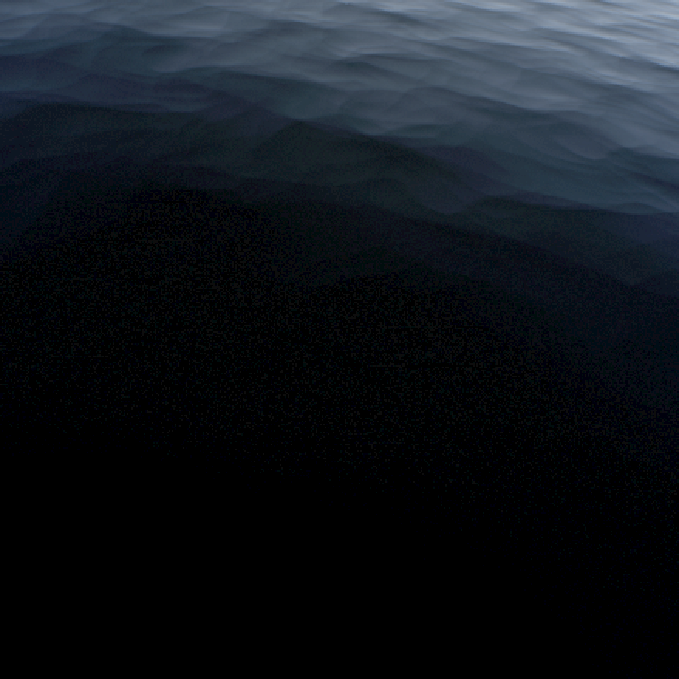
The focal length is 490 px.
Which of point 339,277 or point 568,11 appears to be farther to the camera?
point 568,11

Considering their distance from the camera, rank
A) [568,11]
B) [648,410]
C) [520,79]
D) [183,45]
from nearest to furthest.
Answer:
[648,410], [183,45], [520,79], [568,11]

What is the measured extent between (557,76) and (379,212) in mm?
21138

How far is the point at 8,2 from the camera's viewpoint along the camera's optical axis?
2336cm

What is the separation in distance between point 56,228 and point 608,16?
5142cm

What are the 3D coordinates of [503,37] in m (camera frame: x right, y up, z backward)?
(11.48, 21.37, -33.39)

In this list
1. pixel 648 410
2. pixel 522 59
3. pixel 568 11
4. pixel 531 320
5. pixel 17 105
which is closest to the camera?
pixel 648 410

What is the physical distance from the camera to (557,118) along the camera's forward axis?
982 inches

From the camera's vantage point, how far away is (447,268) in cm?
1530

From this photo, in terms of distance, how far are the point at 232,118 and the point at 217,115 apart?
656mm

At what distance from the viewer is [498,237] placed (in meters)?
16.9

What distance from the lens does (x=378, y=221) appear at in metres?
16.2

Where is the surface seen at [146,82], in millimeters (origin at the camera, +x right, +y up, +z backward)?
(-8520, 11339, -19950)

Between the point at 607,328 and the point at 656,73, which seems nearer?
the point at 607,328

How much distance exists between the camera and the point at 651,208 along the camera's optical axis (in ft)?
66.3

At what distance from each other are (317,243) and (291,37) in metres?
18.8

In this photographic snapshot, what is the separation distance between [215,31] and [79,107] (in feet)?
38.5

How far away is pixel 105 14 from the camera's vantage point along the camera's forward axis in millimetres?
24394

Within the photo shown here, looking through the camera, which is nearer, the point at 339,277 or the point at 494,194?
the point at 339,277

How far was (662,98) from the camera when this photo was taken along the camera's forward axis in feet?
97.9

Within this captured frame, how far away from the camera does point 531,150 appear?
862 inches

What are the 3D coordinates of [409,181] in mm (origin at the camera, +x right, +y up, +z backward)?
(2574, 6039, -18275)

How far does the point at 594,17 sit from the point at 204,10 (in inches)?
1374
